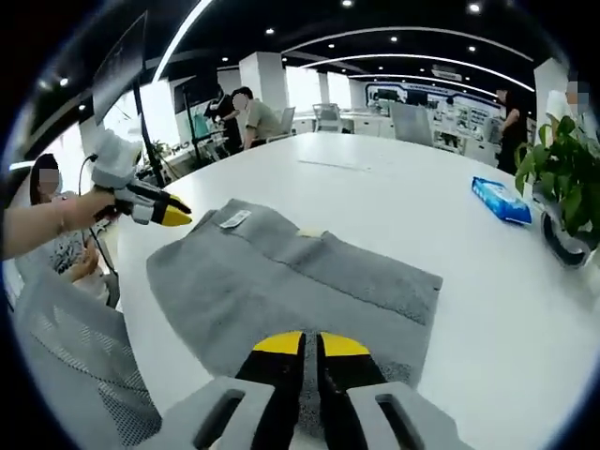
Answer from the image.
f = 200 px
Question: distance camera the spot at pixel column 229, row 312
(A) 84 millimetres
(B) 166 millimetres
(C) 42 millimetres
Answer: B

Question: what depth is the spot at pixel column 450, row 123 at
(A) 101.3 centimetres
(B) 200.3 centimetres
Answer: B

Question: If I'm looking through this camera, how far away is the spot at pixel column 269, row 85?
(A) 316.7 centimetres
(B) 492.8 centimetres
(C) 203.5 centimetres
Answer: A

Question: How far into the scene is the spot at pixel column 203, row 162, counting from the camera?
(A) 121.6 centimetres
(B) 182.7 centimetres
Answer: B

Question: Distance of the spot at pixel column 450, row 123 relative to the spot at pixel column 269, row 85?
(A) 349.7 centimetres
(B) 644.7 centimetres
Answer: A

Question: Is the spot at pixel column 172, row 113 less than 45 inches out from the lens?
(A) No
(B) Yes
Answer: A

